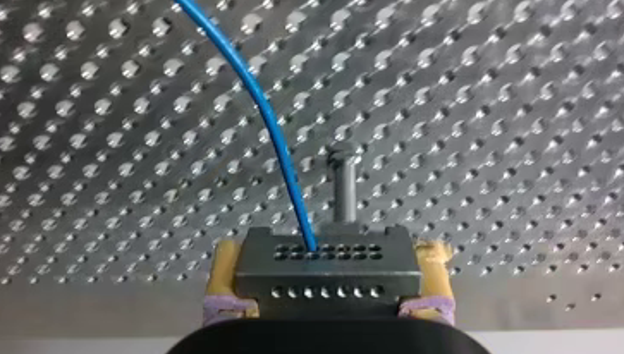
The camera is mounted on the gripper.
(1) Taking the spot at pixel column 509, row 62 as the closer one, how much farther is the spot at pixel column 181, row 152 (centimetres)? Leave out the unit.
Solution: 4.3
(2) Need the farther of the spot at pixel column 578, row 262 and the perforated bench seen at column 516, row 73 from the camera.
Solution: spot at pixel column 578, row 262
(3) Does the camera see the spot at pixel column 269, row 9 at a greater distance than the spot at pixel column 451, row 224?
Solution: No
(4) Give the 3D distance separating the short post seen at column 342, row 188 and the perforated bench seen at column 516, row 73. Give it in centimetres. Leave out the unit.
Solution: 9.9
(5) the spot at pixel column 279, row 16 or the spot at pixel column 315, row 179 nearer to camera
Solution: spot at pixel column 279, row 16
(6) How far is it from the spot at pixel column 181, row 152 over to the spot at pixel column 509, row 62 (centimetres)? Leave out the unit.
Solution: 17.3
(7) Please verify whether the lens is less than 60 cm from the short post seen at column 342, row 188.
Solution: Yes
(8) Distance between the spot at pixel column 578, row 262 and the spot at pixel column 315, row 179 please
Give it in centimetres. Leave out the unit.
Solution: 17.8
